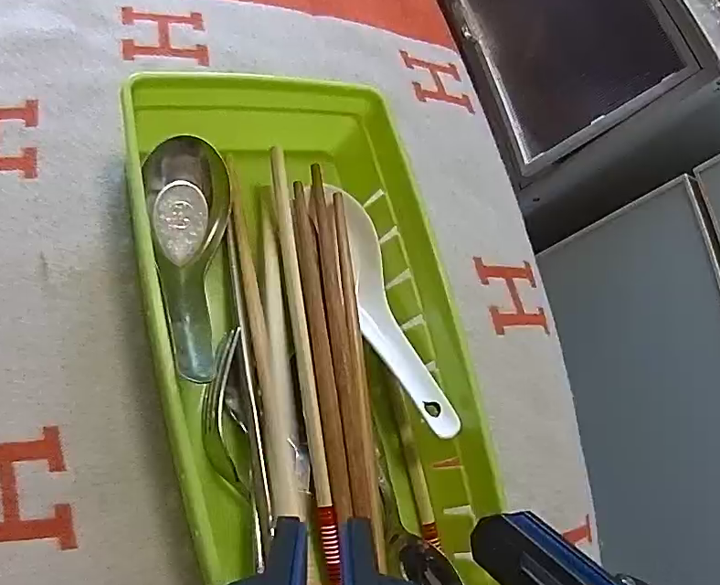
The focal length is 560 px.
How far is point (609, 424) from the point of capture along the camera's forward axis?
62.6cm

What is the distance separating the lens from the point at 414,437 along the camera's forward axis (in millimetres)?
238

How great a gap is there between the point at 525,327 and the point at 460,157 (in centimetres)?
10.9

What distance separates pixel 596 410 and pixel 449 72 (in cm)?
46.7

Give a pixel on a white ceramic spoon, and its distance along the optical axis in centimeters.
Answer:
[370, 281], 24.8 centimeters

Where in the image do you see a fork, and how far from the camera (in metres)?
(219, 409), 0.199 metres

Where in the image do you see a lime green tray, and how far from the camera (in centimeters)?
(251, 91), 22.4 centimeters

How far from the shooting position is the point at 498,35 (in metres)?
0.77

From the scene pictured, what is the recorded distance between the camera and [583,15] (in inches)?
25.55

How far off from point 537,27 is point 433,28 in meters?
0.44

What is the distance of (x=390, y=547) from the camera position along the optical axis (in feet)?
0.70

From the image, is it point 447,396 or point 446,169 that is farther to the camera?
point 446,169

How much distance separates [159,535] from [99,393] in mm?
57

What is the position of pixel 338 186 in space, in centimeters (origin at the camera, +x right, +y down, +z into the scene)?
(-1.0, -5.3, 27.5)

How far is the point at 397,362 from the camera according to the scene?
0.748ft

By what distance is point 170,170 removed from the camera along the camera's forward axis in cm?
22.2

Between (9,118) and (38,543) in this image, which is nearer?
(38,543)

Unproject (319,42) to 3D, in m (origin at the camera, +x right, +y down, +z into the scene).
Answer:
(-0.022, -0.150, 0.313)

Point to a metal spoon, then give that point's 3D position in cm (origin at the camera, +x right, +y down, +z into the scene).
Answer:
[185,207], at (-7.1, -3.6, 22.2)

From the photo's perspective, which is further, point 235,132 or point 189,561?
point 235,132

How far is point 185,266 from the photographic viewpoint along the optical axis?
21.8cm
